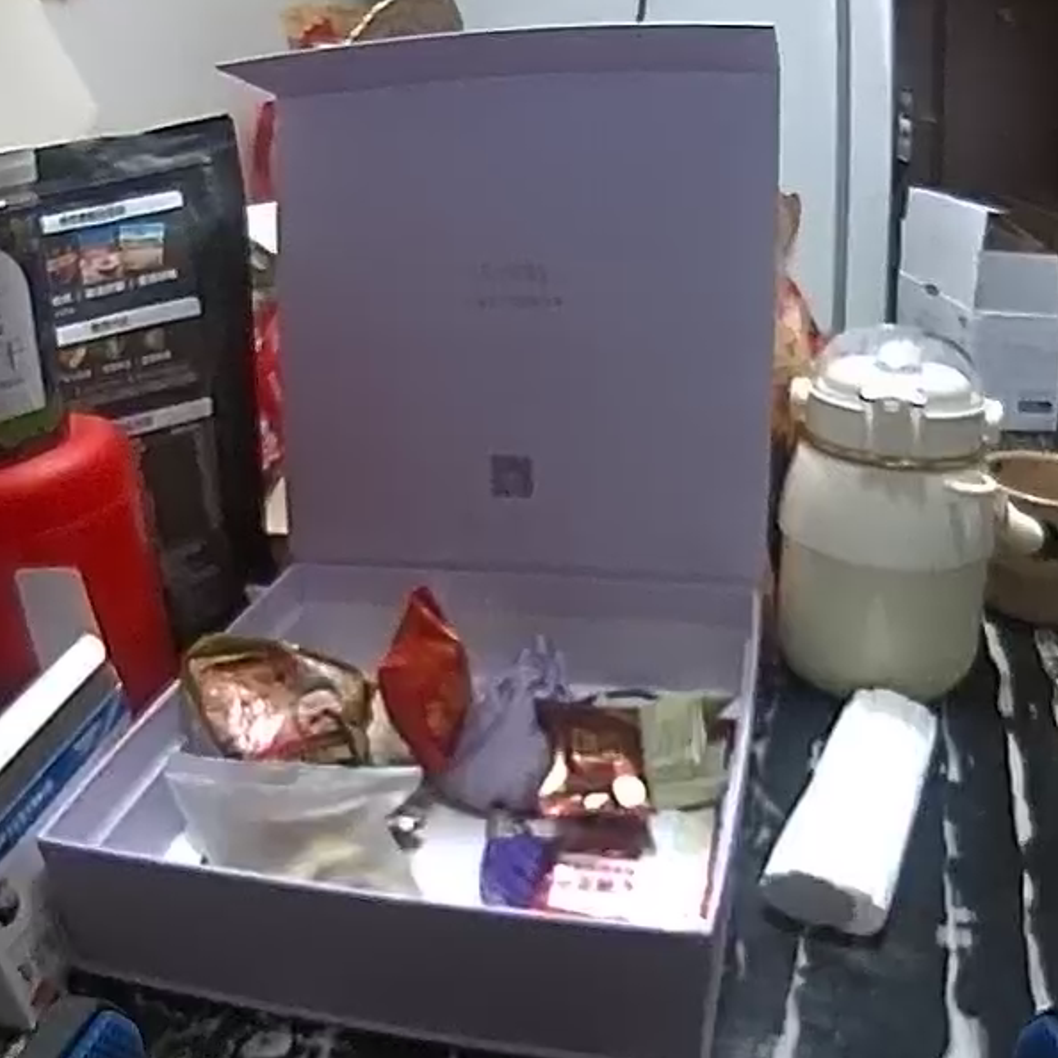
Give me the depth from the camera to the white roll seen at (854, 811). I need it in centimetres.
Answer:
approximately 38.8 centimetres
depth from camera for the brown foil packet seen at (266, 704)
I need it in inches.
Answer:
approximately 15.6 inches
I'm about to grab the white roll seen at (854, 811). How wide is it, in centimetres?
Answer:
approximately 4.3 centimetres
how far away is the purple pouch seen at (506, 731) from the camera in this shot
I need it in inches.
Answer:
approximately 16.5 inches
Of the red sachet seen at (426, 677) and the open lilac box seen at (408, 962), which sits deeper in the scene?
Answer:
the red sachet
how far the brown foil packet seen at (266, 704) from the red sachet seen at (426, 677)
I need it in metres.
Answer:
approximately 0.061 metres
